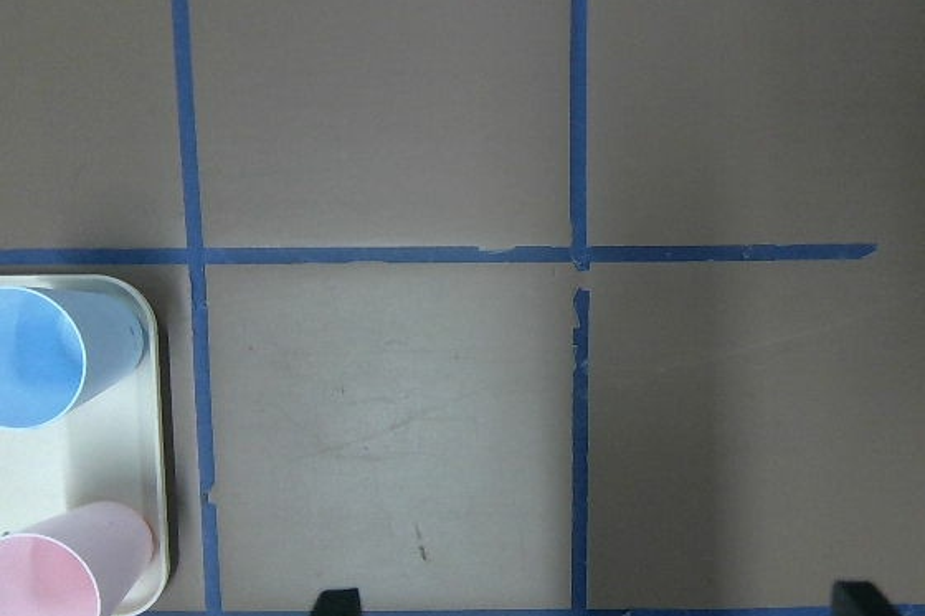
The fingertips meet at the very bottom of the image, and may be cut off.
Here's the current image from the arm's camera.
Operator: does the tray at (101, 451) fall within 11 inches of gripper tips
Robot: No.
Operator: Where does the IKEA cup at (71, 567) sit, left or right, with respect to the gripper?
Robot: left
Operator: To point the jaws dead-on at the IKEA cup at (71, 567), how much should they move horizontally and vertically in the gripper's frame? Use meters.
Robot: 0.285 to the left, 0.115 down
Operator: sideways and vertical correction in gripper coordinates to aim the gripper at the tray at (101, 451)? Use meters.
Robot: 0.290 to the left, 0.058 down
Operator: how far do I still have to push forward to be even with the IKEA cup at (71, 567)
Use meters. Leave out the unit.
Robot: 0.279
